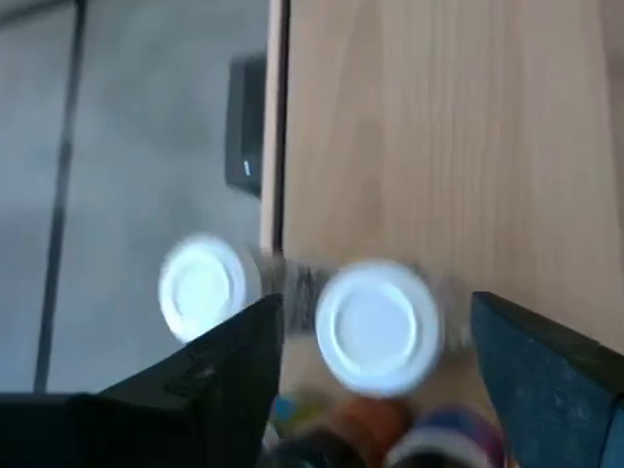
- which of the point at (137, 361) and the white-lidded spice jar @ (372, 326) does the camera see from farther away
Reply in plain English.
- Between the point at (137, 361) and the white-lidded spice jar @ (372, 326), the one lying at greater depth is the point at (137, 361).
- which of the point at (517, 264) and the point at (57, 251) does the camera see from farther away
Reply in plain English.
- Between the point at (517, 264) and the point at (57, 251), the one lying at greater depth is the point at (57, 251).
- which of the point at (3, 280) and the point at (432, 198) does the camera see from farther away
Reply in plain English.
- Between the point at (3, 280) and the point at (432, 198), the one lying at greater depth is the point at (3, 280).
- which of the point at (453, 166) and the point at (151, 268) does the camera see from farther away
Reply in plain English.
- Between the point at (453, 166) and the point at (151, 268), the one lying at greater depth is the point at (151, 268).
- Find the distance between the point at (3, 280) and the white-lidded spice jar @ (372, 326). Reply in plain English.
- The distance separating the point at (3, 280) and the white-lidded spice jar @ (372, 326) is roughly 212.9 centimeters.
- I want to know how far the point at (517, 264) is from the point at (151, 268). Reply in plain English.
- Measured point to point, the point at (517, 264) and the point at (151, 268) are 142.3 centimeters apart.
